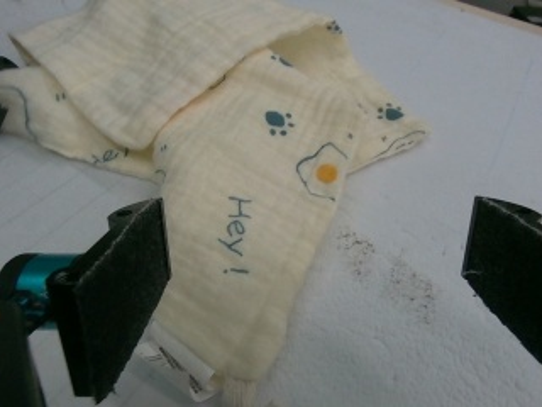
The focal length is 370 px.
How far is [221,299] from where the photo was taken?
0.137 meters

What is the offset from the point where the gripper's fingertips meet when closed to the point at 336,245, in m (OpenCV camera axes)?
(0.019, 0.013, 0.056)

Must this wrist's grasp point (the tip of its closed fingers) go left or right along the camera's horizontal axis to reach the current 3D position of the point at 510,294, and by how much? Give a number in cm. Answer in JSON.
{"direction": "right", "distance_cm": 4.3}

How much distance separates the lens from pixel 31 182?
0.596ft

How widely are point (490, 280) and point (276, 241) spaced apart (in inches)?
3.21

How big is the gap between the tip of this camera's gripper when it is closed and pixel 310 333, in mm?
53

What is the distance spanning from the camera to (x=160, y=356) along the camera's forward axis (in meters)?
0.132

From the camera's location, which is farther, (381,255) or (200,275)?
(381,255)

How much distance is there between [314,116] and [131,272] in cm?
13.0

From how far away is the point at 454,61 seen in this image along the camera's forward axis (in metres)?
0.274

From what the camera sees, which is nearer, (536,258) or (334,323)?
(536,258)

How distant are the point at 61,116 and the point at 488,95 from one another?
267mm

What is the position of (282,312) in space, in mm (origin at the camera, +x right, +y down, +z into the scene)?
(4, 42, 140)

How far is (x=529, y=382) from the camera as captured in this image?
134mm

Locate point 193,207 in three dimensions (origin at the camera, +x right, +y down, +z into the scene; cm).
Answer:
(-3.1, 0.2, 15.1)

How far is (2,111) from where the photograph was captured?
0.625 ft

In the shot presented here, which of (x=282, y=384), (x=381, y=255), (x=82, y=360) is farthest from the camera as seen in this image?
(x=381, y=255)

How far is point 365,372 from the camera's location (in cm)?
13.4

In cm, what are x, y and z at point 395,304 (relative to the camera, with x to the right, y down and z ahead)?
(5.2, 4.2, 15.1)

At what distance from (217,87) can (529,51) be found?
0.874 feet

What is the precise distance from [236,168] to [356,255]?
0.217 feet

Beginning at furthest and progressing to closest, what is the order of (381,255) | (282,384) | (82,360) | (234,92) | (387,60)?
1. (387,60)
2. (234,92)
3. (381,255)
4. (282,384)
5. (82,360)

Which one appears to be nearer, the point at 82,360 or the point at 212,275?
the point at 82,360

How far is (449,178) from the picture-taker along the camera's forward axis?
0.198 metres

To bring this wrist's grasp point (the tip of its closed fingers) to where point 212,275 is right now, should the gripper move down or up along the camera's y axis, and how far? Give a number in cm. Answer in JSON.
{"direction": "down", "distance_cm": 2.1}

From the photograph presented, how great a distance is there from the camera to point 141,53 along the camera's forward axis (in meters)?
0.200
